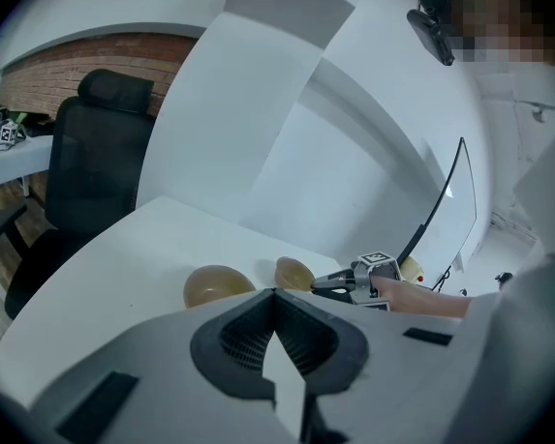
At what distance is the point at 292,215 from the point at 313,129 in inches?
17.07

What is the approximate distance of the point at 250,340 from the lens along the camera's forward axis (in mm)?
76

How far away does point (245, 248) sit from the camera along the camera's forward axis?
0.428m

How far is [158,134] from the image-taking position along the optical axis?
36.3cm

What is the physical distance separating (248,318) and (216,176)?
47.2cm

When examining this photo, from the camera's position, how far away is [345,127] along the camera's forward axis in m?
0.607

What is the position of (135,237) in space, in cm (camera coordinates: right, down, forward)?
(-30.1, 3.5, 23.3)

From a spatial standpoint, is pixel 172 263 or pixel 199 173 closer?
pixel 172 263

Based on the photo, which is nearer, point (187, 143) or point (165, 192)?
point (187, 143)

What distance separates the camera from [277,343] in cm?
21.0

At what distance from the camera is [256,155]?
1.469 ft

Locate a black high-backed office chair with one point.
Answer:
(95, 166)

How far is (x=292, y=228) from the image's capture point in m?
0.795

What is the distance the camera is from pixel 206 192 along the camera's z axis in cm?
46.9

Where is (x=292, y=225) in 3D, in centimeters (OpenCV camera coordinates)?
(7.9, 2.1, 78.7)

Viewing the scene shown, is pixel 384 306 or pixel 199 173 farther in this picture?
pixel 199 173

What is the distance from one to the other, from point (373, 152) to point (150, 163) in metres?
1.033

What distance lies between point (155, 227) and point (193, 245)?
0.106 meters
